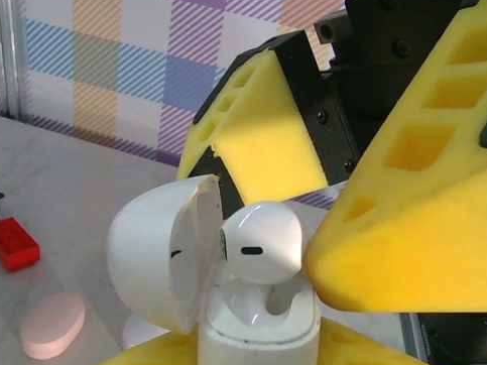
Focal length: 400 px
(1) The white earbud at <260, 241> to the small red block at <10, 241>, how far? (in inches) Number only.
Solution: 17
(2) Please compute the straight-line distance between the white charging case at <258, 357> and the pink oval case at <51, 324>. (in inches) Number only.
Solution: 13
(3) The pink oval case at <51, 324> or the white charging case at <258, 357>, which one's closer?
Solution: white charging case
